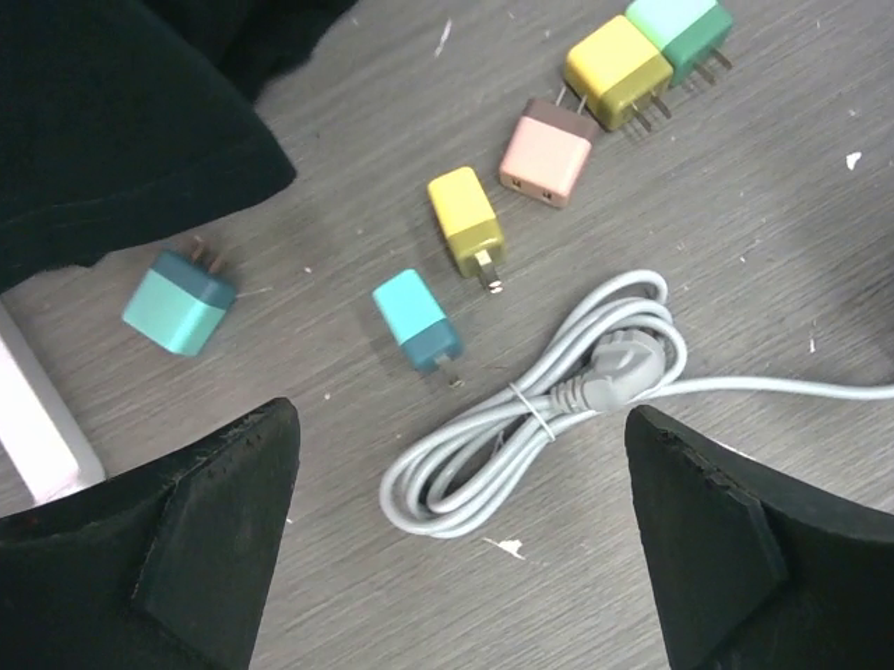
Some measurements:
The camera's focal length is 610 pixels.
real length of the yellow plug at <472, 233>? 6.4 centimetres.
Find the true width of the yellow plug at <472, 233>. 2.7 centimetres.
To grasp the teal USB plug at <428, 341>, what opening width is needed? 2.6 centimetres.
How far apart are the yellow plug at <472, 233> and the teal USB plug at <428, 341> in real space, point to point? 5.7 centimetres.
